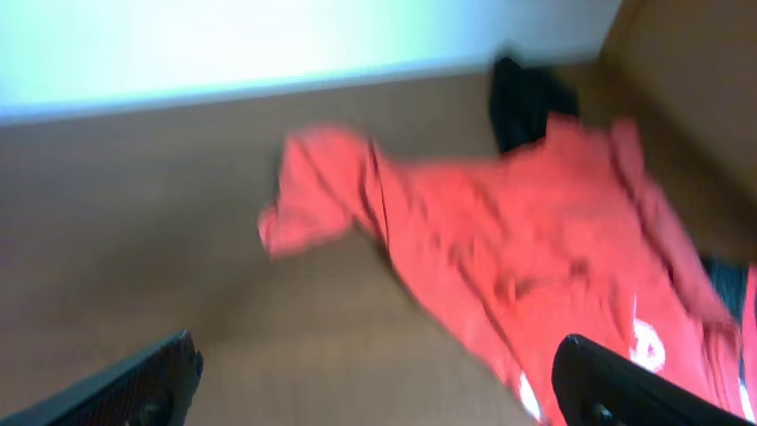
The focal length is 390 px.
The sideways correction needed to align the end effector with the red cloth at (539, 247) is 19.0 cm to the right.
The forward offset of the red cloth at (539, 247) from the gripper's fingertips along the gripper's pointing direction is 31.9 cm.
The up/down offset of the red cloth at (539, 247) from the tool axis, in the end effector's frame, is 15.3 cm down.
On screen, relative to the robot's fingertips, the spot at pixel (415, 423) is lower.
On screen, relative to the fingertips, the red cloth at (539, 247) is higher.
